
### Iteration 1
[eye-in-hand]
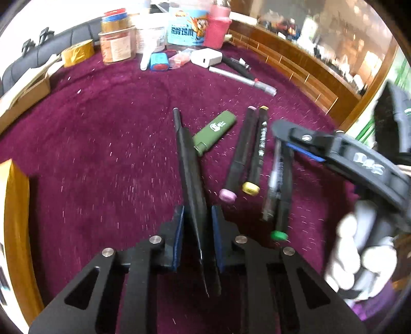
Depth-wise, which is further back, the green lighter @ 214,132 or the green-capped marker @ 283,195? green lighter
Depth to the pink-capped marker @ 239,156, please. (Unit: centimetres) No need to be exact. 15

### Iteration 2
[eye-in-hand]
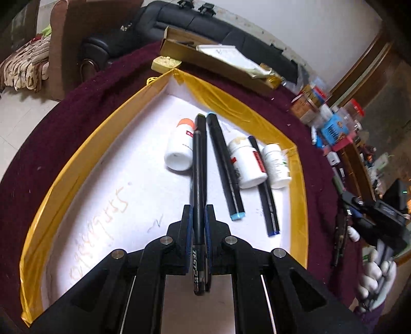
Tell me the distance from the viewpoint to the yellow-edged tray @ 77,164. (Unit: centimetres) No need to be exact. 9
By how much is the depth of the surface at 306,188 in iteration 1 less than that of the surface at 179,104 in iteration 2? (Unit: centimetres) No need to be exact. 4
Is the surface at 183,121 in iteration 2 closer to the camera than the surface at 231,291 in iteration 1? no
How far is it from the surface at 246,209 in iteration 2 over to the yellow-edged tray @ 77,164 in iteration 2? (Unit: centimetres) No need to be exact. 17
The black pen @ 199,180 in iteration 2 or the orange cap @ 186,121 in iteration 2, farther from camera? orange cap
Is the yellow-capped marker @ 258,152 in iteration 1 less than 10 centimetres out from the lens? no
